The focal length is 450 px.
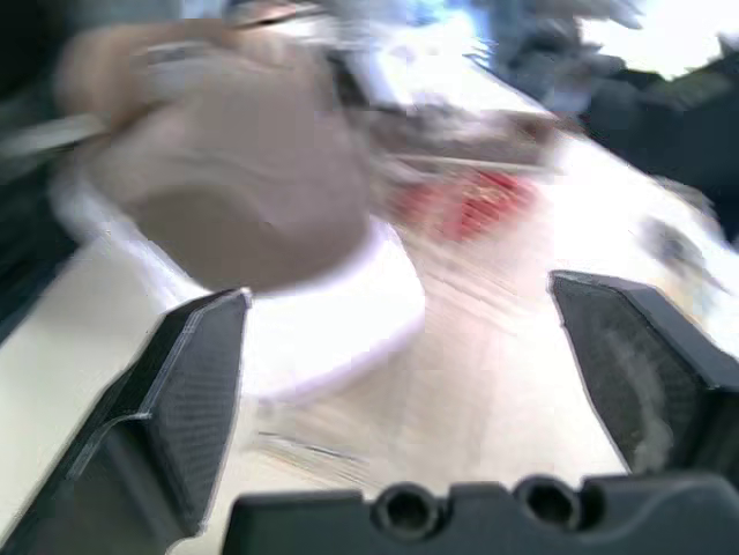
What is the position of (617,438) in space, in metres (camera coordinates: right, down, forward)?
(0.044, 0.029, 0.079)

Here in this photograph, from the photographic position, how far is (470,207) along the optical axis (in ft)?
1.432

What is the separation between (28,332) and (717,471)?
15.14 inches

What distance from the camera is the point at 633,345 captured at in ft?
0.243

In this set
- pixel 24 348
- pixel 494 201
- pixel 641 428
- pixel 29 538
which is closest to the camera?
pixel 29 538

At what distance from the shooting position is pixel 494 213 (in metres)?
0.449

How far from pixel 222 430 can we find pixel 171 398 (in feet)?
0.069

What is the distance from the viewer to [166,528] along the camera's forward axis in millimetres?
68

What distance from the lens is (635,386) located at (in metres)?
0.074

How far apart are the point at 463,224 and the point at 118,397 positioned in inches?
15.44

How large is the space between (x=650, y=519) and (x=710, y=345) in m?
0.033

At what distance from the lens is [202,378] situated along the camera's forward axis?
0.077 meters

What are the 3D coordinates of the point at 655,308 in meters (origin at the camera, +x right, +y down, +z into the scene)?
(0.047, 0.005, 0.074)

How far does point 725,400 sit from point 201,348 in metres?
0.079

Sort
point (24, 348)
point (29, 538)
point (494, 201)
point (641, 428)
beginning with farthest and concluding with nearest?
point (494, 201)
point (24, 348)
point (641, 428)
point (29, 538)

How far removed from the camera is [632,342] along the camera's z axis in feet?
0.244

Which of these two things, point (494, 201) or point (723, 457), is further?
point (494, 201)

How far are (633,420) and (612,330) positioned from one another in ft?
0.051

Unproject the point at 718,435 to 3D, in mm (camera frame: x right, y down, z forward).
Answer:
(48, 22, 60)

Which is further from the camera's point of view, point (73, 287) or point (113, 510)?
point (73, 287)

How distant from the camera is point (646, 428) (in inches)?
2.79

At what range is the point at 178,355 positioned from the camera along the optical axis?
0.229 feet
